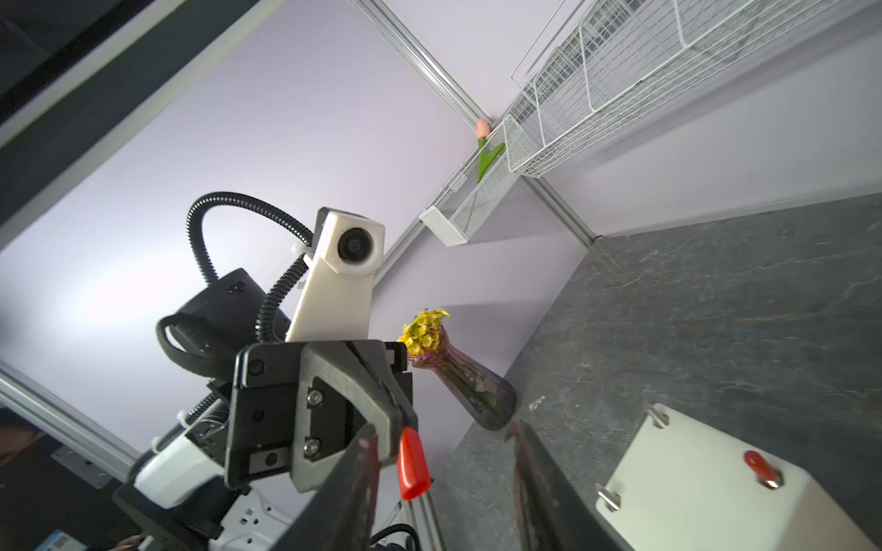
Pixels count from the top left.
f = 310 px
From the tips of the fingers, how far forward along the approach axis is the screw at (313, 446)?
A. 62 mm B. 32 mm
B. 32 mm
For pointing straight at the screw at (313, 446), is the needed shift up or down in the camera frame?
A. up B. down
B. down
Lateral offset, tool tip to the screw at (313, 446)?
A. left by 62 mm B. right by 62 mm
A. left by 62 mm
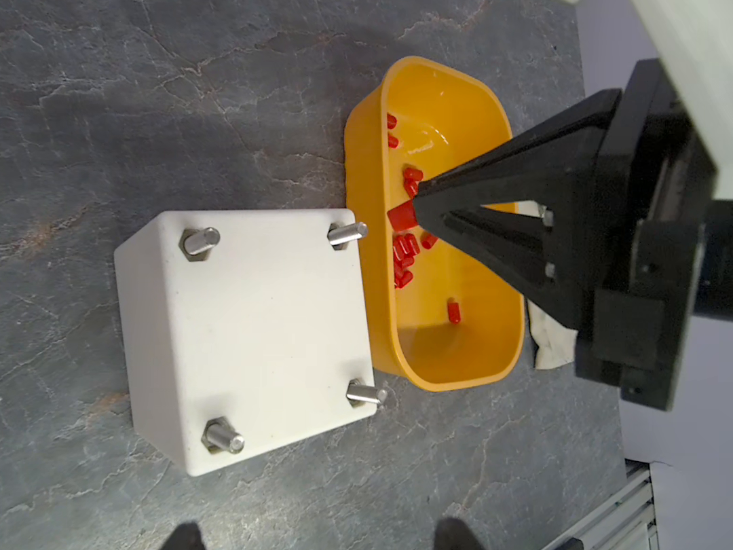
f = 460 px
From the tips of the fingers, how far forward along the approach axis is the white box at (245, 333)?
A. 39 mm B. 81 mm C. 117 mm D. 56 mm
C. 117 mm
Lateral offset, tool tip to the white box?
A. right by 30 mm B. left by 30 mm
B. left by 30 mm
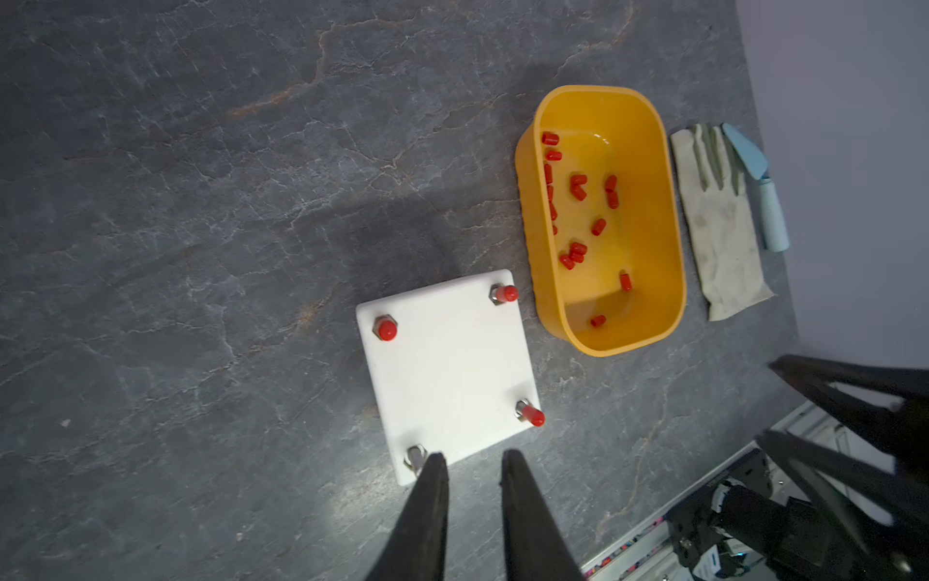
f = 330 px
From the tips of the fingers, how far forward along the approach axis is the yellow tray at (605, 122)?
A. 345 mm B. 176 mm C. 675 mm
A. 345 mm
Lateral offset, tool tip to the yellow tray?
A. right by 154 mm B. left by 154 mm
A. right by 154 mm
